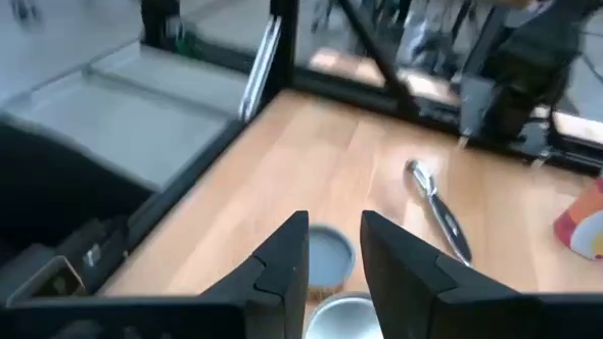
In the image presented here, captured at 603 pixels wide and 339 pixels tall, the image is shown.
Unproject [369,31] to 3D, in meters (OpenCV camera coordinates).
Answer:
(0.097, -0.198, 0.472)

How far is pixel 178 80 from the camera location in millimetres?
2036

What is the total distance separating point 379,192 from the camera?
0.405 m

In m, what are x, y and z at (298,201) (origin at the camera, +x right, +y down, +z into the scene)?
(-0.003, 0.037, 0.384)

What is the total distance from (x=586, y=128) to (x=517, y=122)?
20.5 centimetres

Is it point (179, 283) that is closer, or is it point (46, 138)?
point (179, 283)

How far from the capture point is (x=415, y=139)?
0.495m

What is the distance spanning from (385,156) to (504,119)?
190 millimetres

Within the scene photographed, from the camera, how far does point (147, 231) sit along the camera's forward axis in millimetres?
336

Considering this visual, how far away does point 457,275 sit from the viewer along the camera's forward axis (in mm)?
63

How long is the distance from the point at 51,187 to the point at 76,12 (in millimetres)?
2818

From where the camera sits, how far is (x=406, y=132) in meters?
0.507

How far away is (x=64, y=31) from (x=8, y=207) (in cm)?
247.4

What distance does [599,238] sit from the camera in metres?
0.338

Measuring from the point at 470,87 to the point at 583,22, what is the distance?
198mm

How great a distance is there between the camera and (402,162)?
0.451m

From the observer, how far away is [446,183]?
16.87 inches

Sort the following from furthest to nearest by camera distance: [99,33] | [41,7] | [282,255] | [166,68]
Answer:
[41,7] → [99,33] → [166,68] → [282,255]

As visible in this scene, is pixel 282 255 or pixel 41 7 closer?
pixel 282 255

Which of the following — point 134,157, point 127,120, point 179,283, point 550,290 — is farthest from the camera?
point 127,120

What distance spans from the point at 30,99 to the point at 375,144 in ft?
6.605

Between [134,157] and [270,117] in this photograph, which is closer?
[270,117]

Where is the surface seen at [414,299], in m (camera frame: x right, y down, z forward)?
(0.023, 0.027, 0.068)
